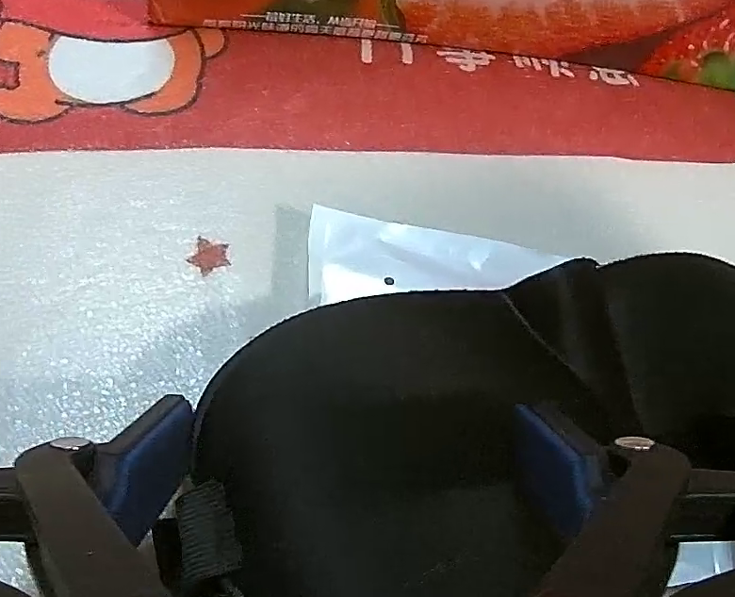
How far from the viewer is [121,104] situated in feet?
0.722

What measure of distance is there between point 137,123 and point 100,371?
0.087 meters

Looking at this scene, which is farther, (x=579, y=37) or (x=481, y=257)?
(x=579, y=37)

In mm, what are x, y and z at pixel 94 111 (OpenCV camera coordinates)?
(-90, -61, 216)

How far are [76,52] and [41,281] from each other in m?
0.095

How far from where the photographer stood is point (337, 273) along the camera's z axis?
0.684ft

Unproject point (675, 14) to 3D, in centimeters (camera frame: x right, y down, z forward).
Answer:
(13.3, -11.9, 26.4)

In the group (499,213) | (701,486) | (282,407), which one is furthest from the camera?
(499,213)

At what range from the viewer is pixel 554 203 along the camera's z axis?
0.802ft

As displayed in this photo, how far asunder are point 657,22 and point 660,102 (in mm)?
39

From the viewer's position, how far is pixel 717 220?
26.3 centimetres

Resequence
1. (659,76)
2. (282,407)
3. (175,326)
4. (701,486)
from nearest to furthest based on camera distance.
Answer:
(701,486) → (282,407) → (175,326) → (659,76)

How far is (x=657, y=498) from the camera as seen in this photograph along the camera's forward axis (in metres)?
0.085

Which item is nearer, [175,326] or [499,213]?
[175,326]

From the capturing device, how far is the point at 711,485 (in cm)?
8.9

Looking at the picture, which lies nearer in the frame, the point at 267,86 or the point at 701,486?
the point at 701,486

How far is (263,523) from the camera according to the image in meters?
0.145

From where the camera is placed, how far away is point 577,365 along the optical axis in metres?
0.182

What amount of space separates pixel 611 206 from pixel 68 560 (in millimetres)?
228

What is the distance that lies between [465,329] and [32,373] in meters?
0.112

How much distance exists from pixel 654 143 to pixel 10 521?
0.272 meters

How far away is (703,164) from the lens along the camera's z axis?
0.917 feet

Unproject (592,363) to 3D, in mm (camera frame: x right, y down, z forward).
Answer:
(60, 18, 183)
